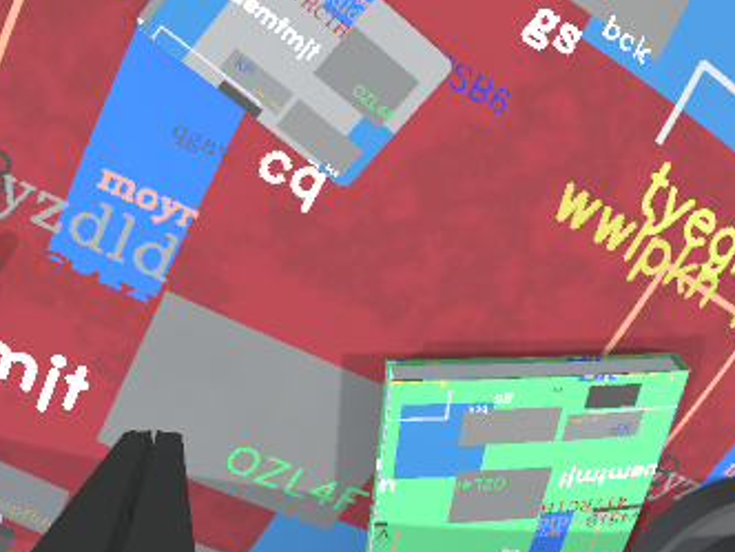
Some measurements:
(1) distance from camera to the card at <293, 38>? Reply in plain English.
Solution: In this image, the depth of the card at <293, 38> is roughly 0.205m.
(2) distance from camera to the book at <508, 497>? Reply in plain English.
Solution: In this image, the depth of the book at <508, 497> is roughly 0.275m.
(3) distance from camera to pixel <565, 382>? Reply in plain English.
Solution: In this image, the depth of pixel <565, 382> is roughly 0.253m.
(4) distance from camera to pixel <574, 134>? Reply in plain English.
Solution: In this image, the depth of pixel <574, 134> is roughly 0.228m.
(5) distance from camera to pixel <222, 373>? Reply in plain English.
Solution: In this image, the depth of pixel <222, 373> is roughly 0.253m.
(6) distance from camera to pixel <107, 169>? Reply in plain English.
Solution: In this image, the depth of pixel <107, 169> is roughly 0.216m.
